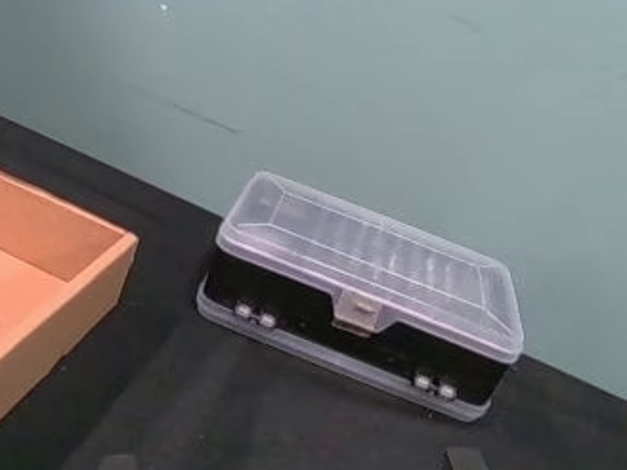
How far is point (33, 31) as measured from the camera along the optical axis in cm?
75.2

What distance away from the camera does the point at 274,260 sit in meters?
0.35

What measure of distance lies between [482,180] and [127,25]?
37.1 cm

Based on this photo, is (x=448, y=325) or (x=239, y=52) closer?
(x=448, y=325)

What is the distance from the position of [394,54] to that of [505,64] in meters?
0.09

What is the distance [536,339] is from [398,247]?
39.4 centimetres

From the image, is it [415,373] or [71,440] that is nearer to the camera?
[71,440]

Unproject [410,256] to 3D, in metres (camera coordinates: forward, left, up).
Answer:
(0.405, -0.050, -0.011)

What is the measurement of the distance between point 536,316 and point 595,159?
0.532ft

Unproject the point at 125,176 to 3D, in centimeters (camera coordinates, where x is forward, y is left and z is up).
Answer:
(47.0, 12.0, 3.7)

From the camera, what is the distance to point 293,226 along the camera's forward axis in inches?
15.17

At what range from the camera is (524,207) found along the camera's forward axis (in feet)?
2.30

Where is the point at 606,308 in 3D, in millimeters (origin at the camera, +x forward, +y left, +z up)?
(721, -267, -67)

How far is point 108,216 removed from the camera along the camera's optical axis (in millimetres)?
425

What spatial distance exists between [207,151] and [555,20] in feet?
1.12

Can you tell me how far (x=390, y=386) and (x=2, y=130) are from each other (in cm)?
28.7

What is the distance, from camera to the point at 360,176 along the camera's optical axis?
729 mm

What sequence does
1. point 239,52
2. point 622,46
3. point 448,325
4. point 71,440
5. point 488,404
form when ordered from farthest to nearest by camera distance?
1. point 239,52
2. point 622,46
3. point 488,404
4. point 448,325
5. point 71,440

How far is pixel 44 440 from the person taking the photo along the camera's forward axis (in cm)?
27.3

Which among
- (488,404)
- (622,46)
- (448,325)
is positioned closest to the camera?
(448,325)

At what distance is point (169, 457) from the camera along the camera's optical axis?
29.1 centimetres

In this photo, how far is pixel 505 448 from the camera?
1.251 feet

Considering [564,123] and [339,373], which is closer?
[339,373]
